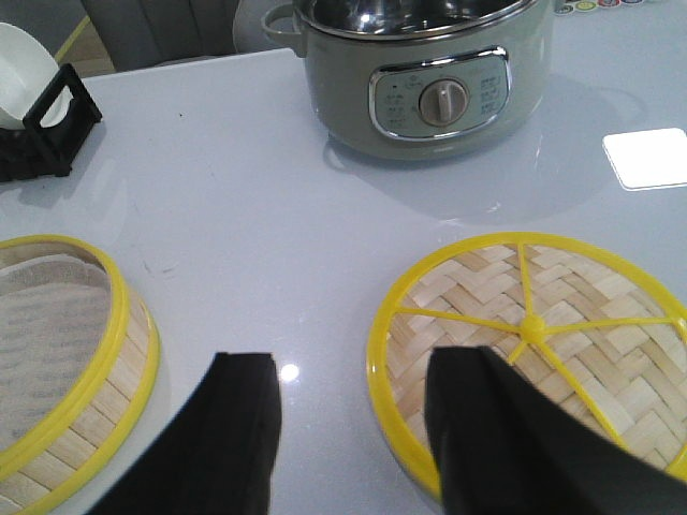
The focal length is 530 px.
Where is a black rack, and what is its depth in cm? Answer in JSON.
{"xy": [34, 150], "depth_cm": 61.4}
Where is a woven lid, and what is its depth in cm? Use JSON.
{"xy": [590, 327], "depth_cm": 34.4}
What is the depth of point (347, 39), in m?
0.44
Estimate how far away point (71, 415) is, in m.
0.34
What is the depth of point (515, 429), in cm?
8.3
